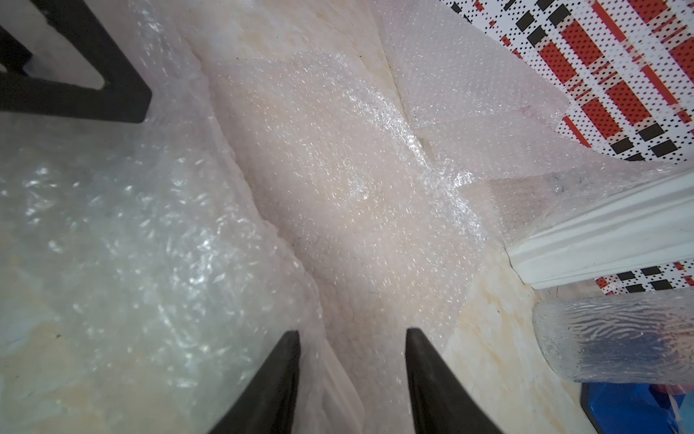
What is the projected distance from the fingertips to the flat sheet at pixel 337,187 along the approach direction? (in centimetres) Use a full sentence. Counting only the direction the gripper points, the flat sheet at pixel 337,187 is ahead of the jaw tips by 15.3 cm.
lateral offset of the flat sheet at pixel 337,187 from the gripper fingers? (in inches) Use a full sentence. The side-to-side move that centers the gripper on the flat sheet at pixel 337,187 is 0.5 in left.
